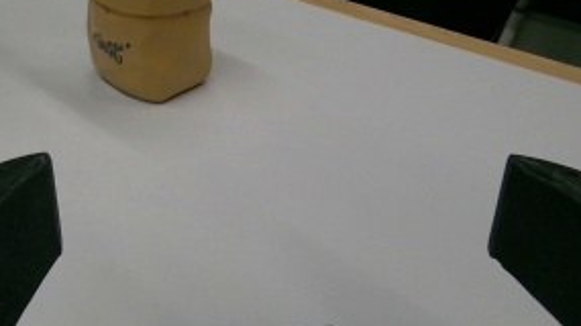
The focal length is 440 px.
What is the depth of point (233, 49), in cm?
35.1
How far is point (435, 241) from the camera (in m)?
0.20
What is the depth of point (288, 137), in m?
0.26
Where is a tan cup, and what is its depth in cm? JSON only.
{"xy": [149, 13], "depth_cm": 24.9}
